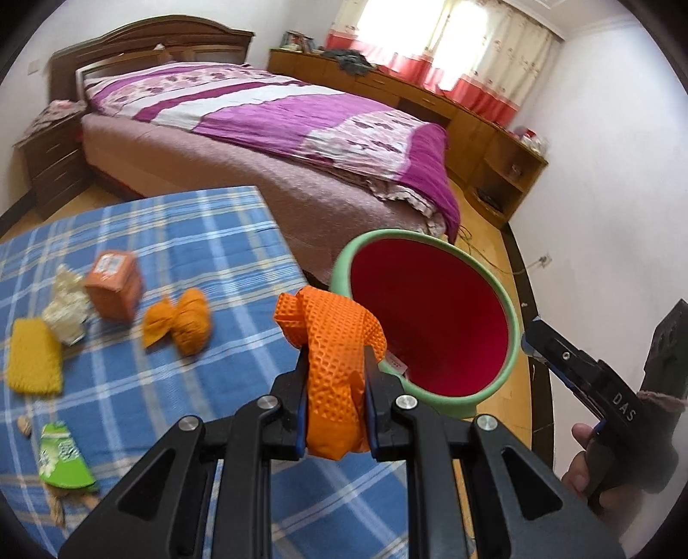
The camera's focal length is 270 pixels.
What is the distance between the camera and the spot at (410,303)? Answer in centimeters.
Depth: 44 centimeters.

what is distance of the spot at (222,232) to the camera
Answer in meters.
Roughly 0.30 meters from the viewpoint.

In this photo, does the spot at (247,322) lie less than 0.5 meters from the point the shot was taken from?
yes

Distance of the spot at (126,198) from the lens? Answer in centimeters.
It's about 93 centimeters away.

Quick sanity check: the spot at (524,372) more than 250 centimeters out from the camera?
no

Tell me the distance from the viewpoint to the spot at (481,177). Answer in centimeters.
It's roughly 218 centimeters from the lens.

